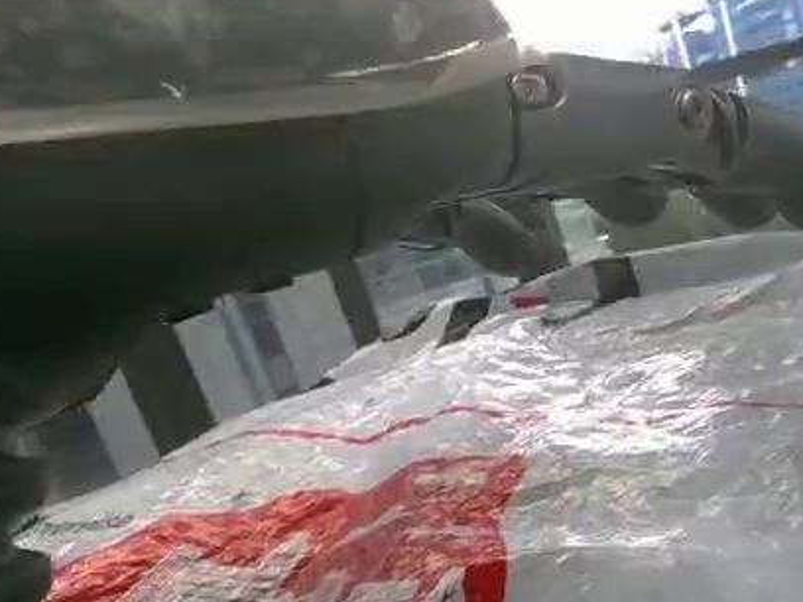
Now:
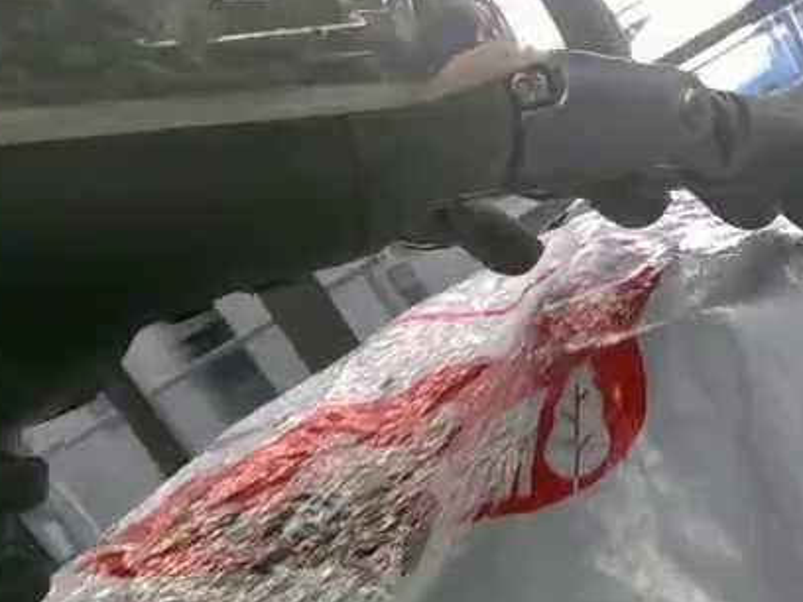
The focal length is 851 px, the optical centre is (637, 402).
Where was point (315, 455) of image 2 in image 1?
[157, 565]
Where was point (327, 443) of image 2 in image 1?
[171, 554]
